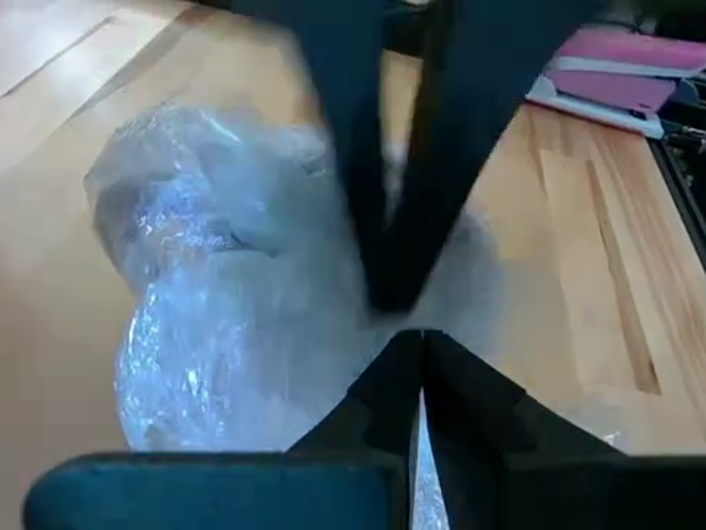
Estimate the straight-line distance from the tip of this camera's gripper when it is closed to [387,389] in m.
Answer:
0.036

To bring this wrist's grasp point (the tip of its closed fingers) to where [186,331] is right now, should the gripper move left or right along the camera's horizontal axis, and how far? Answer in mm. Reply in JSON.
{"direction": "left", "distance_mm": 66}

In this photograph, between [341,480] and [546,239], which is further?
[546,239]

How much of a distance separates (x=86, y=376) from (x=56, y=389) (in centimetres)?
1.1

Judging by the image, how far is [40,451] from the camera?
18.2cm

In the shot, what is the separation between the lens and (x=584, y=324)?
0.863 feet

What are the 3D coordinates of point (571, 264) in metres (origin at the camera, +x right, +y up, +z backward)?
(0.138, 0.001, -0.293)

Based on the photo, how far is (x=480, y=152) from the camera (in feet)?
0.360

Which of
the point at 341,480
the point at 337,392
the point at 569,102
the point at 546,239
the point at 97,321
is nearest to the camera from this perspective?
the point at 341,480

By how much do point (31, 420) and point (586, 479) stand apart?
0.212 m

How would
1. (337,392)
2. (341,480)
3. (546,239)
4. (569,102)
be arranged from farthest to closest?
1. (569,102)
2. (546,239)
3. (337,392)
4. (341,480)

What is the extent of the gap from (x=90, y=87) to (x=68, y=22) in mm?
94

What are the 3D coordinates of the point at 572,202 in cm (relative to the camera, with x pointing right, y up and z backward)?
(15.8, 4.5, -33.3)

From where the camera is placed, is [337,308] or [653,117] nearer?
[337,308]

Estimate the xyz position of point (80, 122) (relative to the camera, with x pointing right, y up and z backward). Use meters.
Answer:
(-0.170, 0.089, -0.305)

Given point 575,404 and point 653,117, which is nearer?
point 575,404

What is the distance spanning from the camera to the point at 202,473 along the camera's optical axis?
1.36 inches

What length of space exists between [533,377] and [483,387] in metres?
0.178

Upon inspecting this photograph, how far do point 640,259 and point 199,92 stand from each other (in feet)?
1.072

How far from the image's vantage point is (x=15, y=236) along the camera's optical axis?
0.242 meters

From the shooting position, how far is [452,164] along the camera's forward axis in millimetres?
111

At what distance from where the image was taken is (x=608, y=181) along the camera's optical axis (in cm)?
35.7

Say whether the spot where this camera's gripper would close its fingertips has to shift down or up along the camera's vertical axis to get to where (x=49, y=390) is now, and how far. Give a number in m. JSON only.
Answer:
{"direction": "down", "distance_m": 0.031}

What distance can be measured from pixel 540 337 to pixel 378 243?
0.544 feet

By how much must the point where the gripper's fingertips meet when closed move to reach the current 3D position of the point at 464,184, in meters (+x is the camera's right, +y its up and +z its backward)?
(0.012, 0.040, -0.006)

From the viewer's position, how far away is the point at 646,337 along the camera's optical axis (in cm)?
26.4

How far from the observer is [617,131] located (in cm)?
41.0
